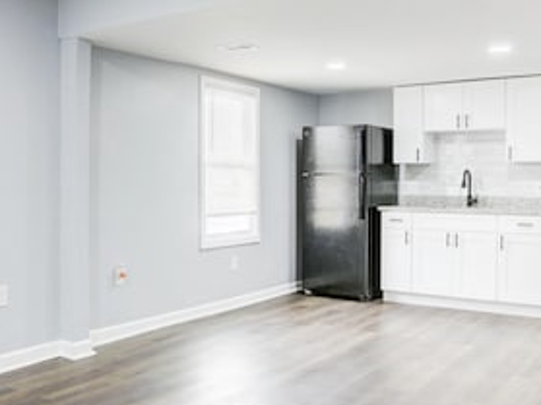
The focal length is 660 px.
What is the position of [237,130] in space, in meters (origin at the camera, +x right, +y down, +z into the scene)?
(-0.32, -0.68, 6.18)

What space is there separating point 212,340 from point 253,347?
14.3 inches

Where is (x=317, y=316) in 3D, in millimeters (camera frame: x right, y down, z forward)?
(389, 968, 5721)

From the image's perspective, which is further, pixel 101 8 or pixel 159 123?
pixel 159 123

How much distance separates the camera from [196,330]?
202 inches

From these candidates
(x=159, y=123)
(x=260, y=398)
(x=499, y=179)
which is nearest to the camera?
(x=260, y=398)

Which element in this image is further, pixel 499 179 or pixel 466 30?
pixel 499 179

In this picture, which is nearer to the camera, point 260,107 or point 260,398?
point 260,398

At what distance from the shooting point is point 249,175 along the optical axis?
6.29m

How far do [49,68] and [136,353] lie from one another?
198 centimetres

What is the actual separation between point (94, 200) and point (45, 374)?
124cm

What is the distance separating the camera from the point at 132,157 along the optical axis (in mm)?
4958

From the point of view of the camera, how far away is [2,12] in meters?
3.92

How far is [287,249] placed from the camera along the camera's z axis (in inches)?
272

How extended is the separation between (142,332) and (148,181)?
45.2 inches

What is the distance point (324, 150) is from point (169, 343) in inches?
108

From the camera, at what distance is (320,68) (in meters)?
5.62

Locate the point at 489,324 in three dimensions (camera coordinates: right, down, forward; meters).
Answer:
(1.77, 0.98, 5.51)

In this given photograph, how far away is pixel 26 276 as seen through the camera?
4.13 m

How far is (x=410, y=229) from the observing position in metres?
6.35

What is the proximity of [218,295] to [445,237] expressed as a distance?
7.02 feet

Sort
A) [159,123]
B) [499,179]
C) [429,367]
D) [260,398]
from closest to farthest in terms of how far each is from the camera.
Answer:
[260,398], [429,367], [159,123], [499,179]

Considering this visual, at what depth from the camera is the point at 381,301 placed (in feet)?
21.4
